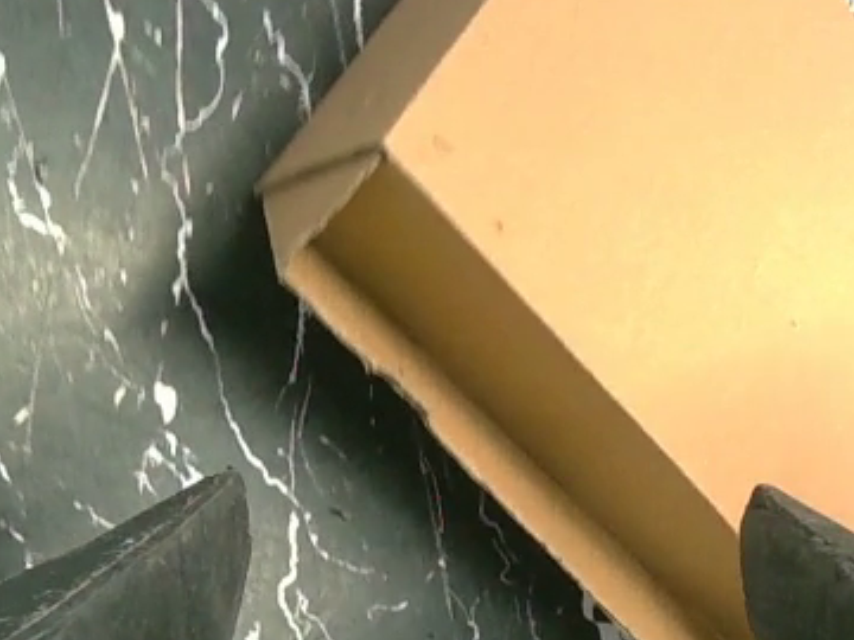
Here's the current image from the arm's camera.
- fingers to the cardboard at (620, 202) how far
Measure in centimeters.
- About 11.3 centimeters
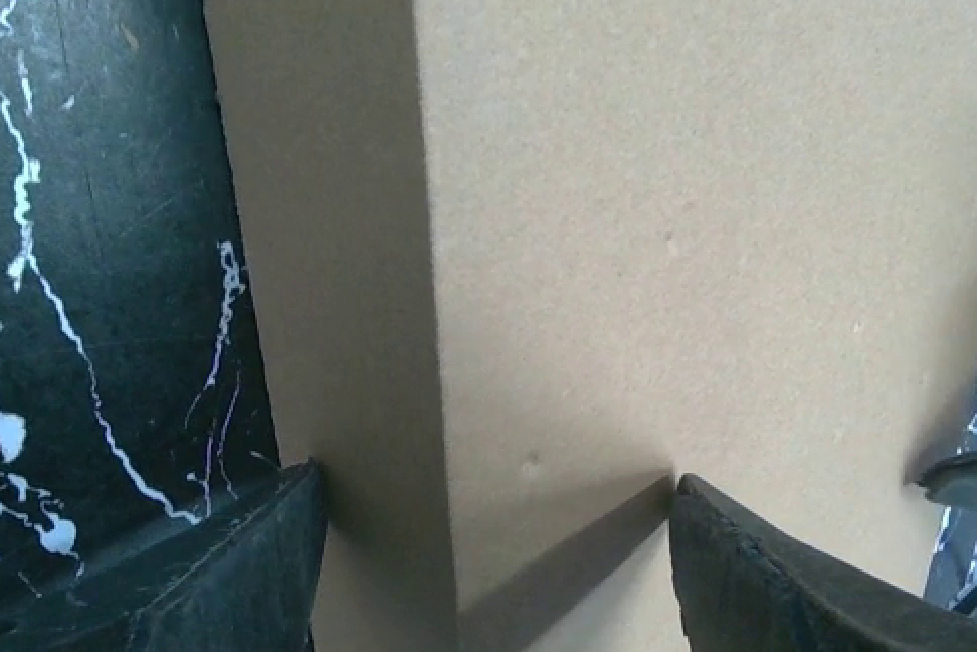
- fingers to the cardboard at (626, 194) how far
Measure in centimeters.
- About 6.3 centimeters
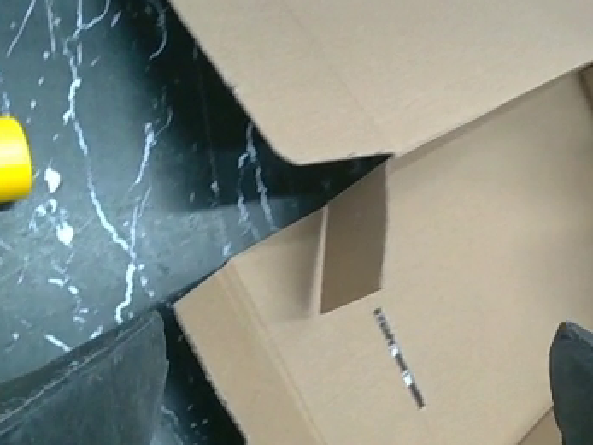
- fingers to the box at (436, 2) how far
Measure in centimeters.
- About 24.6 centimeters
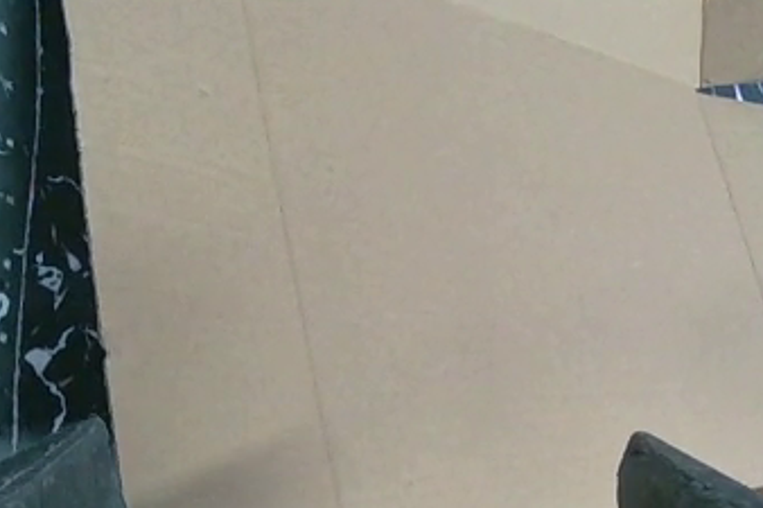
- fingers to the box at (434, 231) how far
Measure in centimeters.
- About 12.5 centimeters
